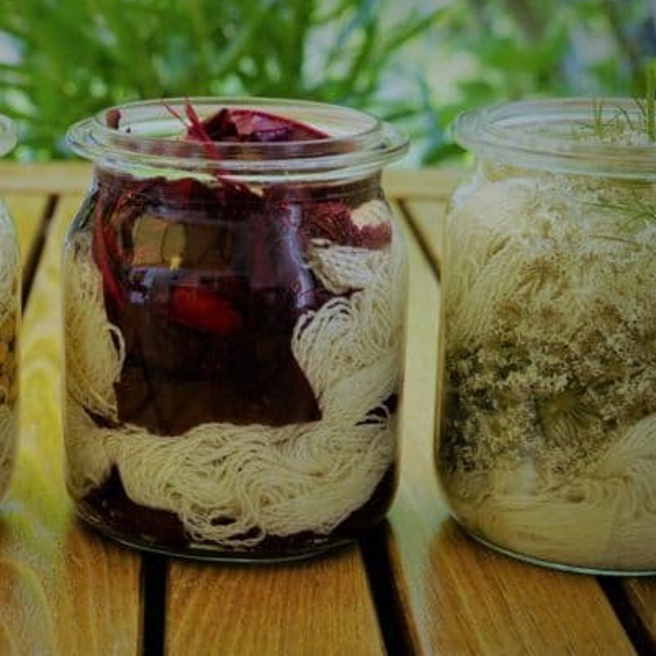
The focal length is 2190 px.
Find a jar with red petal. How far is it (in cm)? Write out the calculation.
Position in the image: (233, 328)
Opposite edges: (229, 557), (239, 98)
Apparent size = sqrt((239 - 229)^2 + (557 - 98)^2) = 459 px
Actual size ≈ 13.7 cm
Depth = focal length * actual size / apparent size = 2190 * 13.7 / 459 = 65.4 cm
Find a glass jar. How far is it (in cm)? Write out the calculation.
Position in the image: (612, 329)
Opposite edges: (593, 571), (632, 103)
Apparent size = sqrt((632 - 593)^2 + (571 - 103)^2) = 470 px
Actual size ≈ 14.1 cm
Depth = focal length * actual size / apparent size = 2190 * 14.1 / 470 = 65.7 cm
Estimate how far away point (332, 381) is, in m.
0.65
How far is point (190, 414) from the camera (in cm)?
64.8
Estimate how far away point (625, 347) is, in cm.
64.2
